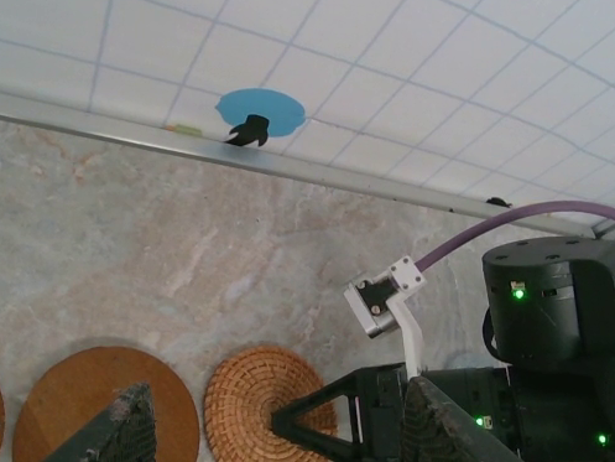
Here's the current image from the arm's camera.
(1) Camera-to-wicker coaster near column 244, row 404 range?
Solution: 13.4 inches
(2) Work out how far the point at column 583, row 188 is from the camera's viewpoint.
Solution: 27.9 inches
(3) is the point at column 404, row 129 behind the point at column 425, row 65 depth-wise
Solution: Yes
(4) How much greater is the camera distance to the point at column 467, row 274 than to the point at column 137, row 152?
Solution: 5.8 inches
